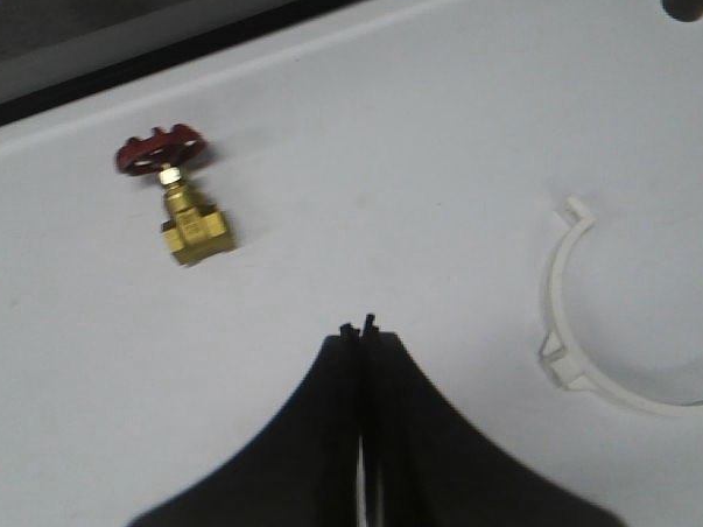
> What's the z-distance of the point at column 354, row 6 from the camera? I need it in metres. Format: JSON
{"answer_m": 0.392}
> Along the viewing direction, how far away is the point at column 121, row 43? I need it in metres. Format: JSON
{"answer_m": 0.353}
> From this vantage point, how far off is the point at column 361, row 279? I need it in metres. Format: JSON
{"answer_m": 0.338}
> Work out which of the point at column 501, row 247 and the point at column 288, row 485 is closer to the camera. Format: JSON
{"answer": "point at column 288, row 485"}
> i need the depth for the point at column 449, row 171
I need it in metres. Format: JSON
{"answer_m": 0.356}
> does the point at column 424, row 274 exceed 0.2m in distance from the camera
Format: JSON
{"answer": true}
